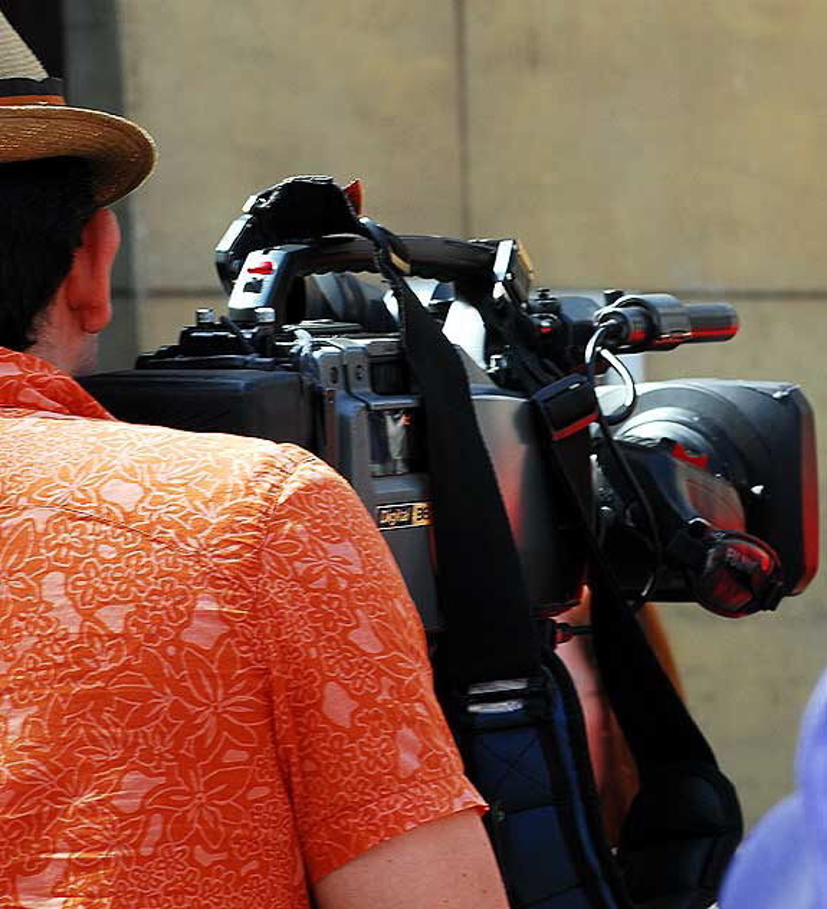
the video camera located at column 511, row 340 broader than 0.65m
No.
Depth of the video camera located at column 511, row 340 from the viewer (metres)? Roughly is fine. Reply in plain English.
About 1.7m from the camera.
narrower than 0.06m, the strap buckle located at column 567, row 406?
Yes.
